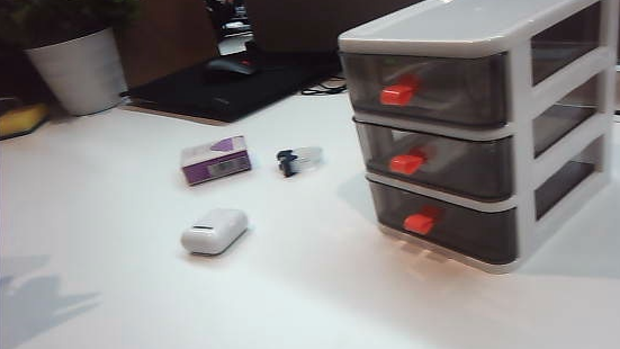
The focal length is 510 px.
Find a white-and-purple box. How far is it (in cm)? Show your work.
Position in the image: (224, 157)
Endpoints: (181, 168), (247, 151)
Span in pixels = sqrt((247 - 181)^2 + (168 - 151)^2) = 68 px
Physical span ≈ 7.3 cm
Depth = focal length * physical span / span in pixels = 510 * 7.3 / 68 = 54.8 cm
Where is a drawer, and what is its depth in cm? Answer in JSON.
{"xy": [459, 167], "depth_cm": 32.8}
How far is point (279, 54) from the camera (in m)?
1.025
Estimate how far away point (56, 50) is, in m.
0.909
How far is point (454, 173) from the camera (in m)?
0.334
